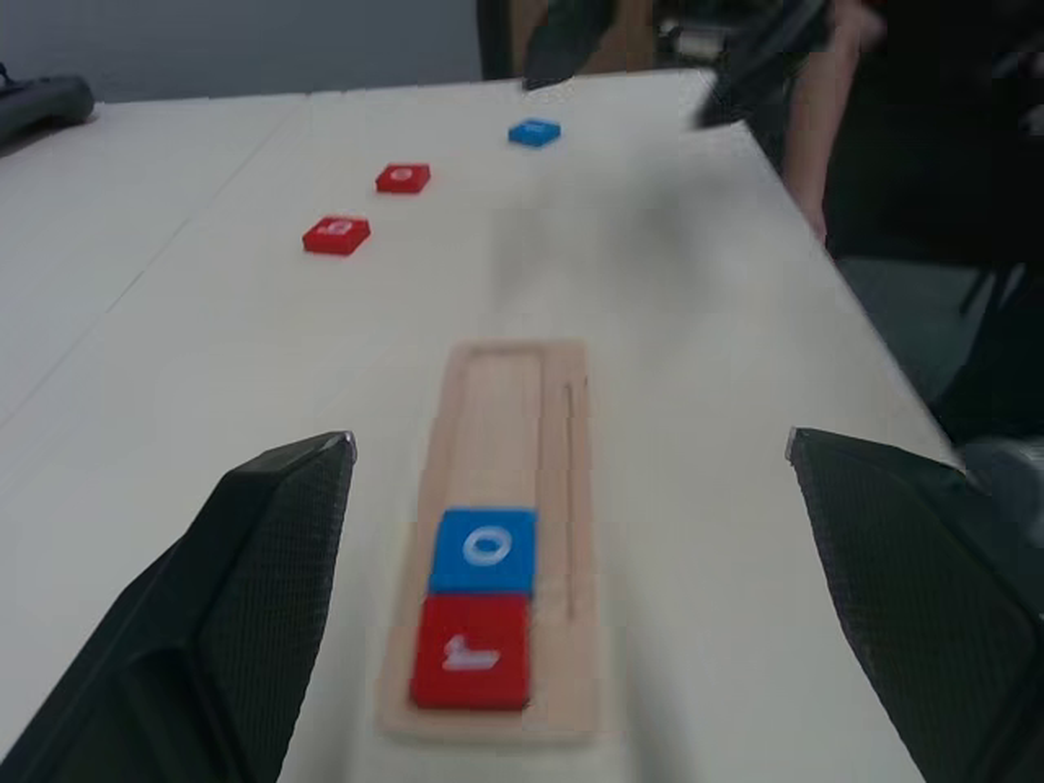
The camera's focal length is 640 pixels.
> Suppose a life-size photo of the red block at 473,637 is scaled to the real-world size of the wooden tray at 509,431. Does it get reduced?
no
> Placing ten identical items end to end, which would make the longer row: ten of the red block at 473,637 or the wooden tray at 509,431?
the wooden tray
